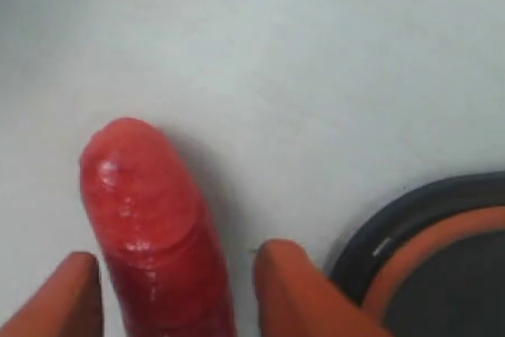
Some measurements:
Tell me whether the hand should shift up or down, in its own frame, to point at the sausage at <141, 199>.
Up.
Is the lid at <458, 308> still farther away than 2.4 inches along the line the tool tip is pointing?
No.
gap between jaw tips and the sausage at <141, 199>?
0.9 inches.
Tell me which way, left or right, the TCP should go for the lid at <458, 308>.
Right.
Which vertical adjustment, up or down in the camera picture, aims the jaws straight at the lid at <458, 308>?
Down.
